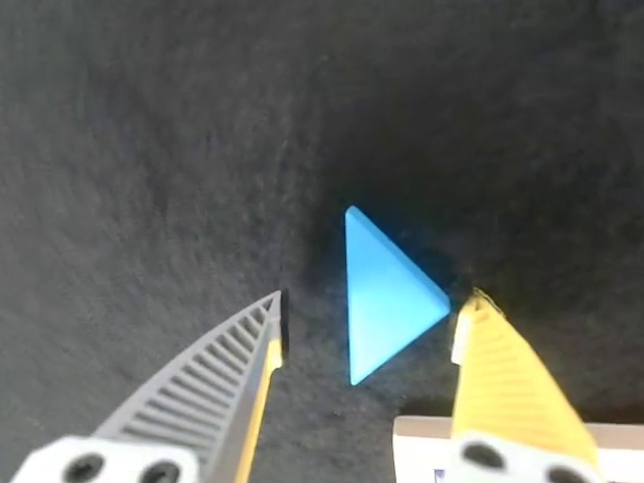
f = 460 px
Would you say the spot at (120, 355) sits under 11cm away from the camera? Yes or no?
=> No
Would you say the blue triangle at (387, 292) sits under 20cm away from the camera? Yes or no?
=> Yes
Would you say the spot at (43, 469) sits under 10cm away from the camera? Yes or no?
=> Yes
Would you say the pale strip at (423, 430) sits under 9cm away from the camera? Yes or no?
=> No
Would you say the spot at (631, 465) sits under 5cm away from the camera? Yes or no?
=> No
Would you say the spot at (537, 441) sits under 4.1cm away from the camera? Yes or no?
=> No
